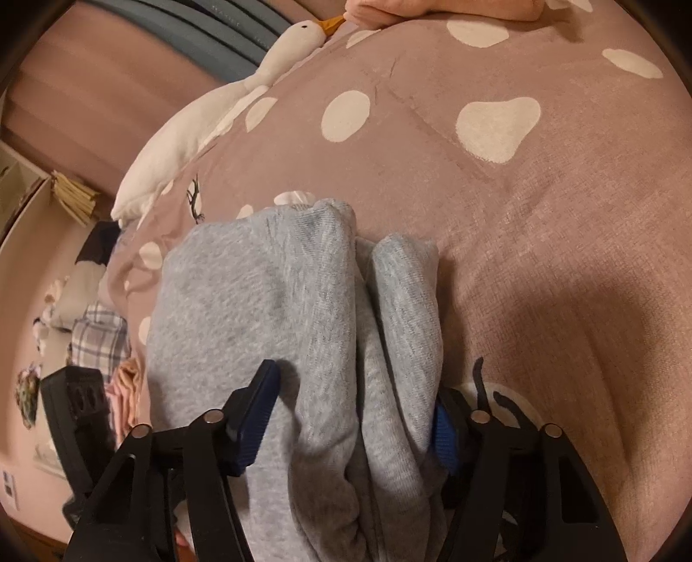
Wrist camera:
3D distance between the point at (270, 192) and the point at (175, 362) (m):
0.226
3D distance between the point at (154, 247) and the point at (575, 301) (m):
0.644
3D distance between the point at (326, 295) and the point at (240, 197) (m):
0.318
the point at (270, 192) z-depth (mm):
291
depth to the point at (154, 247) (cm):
46.4
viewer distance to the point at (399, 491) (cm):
6.6
